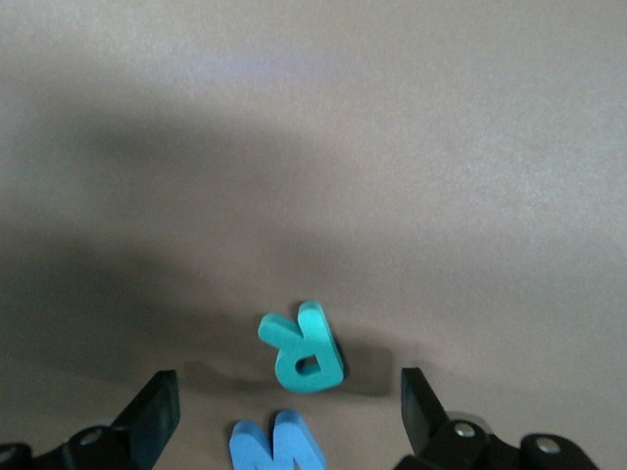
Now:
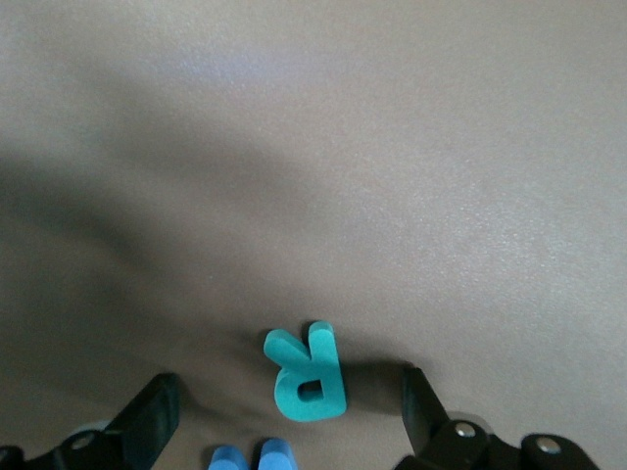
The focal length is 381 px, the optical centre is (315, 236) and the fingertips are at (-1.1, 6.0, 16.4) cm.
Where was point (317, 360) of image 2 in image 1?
[309, 338]
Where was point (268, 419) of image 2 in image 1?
[277, 392]
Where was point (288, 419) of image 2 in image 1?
[292, 393]
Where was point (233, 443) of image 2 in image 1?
[249, 417]
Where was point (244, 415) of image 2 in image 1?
[254, 392]
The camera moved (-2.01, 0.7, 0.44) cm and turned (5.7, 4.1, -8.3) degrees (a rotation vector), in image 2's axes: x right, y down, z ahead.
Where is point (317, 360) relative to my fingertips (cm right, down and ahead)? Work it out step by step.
Same point in image 1: (309, 338)
Lens distortion: small
With the camera's turn undone = (309, 338) rotated by (-5.7, -4.1, 8.3) degrees = (263, 376)
Parallax in x = 263 − 317 = -54 px
Pixels from centre = 263 − 315 = -52 px
Depth = (focal length × move right − pixels from centre × move ahead) ÷ parallax = (381 × (-2.01) − (-52) × 0.44) ÷ (-54) = (-765.81 − (-22.88)) ÷ (-54) = -742.93 ÷ (-54) = 13.8 cm
Right of the camera = (x − centre x) × depth ÷ focal length = (317 − 315) × 13.8 ÷ 381 = 0.1 cm
Down from the camera = (y − centre y) × depth ÷ focal length = (360 − 236) × 13.8 ÷ 381 = 4.5 cm
From the fingertips = (right, down, depth) − fingertips = (0.1, 4.5, 13.8) − (-1.1, 6.0, 16.4) = (1.2, -1.5, -2.6) cm
Between the fingers? maybe
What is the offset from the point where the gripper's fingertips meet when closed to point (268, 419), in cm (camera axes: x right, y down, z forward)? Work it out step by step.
Same point in image 1: (277, 392)
Lens distortion: small
With the camera's turn undone = (277, 392) rotated by (-5.7, -4.1, 8.3) degrees = (220, 431)
Parallax in x = 220 − 268 = -48 px
Pixels from centre = 220 − 315 = -95 px
Depth = (focal length × move right − pixels from centre × move ahead) ÷ parallax = (381 × (-2.01) − (-95) × 0.44) ÷ (-48) = (-765.81 − (-41.8)) ÷ (-48) = -724.01 ÷ (-48) = 15.1 cm
Right of the camera = (x − centre x) × depth ÷ focal length = (268 − 315) × 15.1 ÷ 381 = -1.9 cm
Down from the camera = (y − centre y) × depth ÷ focal length = (419 − 236) × 15.1 ÷ 381 = 7.3 cm
From the fingertips = (right, down, depth) − fingertips = (-1.9, 7.3, 15.1) − (-1.1, 6.0, 16.4) = (-0.8, 1.3, -1.3) cm
Between the fingers? maybe
